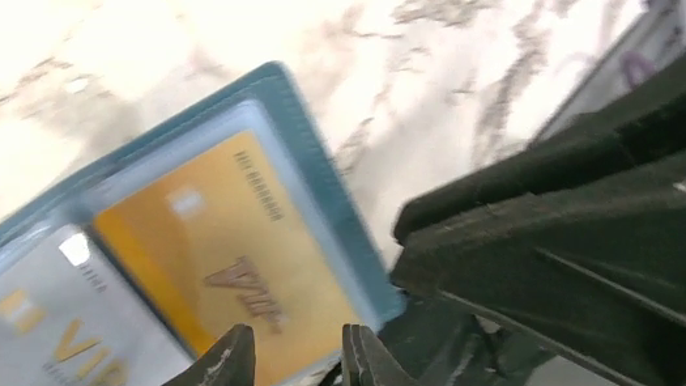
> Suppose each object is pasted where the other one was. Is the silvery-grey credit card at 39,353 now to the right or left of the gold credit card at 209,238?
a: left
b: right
b: right
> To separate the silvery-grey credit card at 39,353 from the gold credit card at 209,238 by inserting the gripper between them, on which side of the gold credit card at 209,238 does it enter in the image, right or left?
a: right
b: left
b: left
